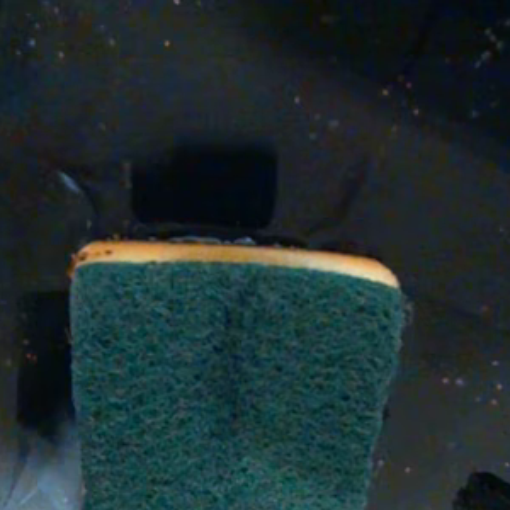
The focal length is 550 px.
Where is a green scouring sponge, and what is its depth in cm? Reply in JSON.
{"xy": [235, 444], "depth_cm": 10.0}
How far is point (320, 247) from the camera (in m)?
0.117
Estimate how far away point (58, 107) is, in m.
0.110
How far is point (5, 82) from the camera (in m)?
0.109
